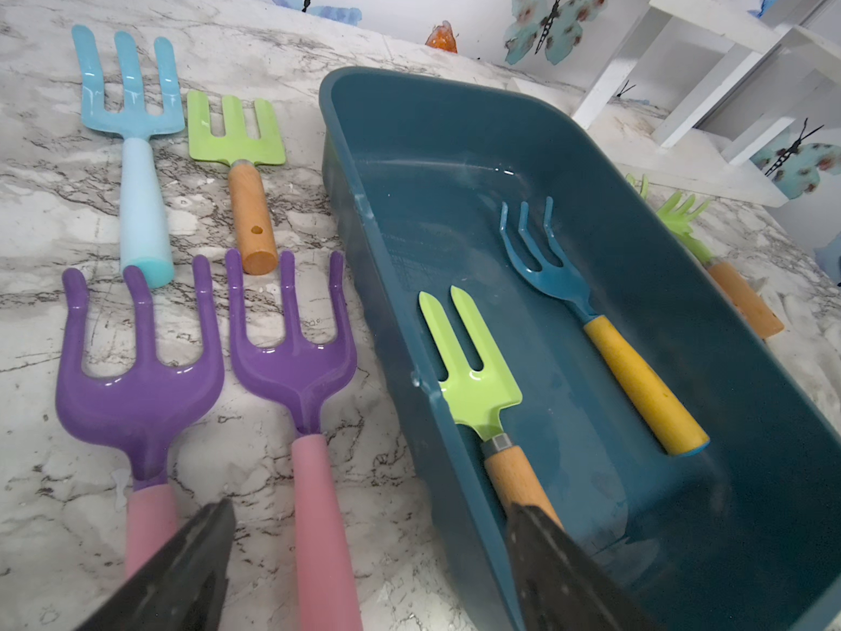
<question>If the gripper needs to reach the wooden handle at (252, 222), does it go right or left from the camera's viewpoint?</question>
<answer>left</answer>
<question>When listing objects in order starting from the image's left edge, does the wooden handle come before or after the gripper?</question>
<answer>before</answer>
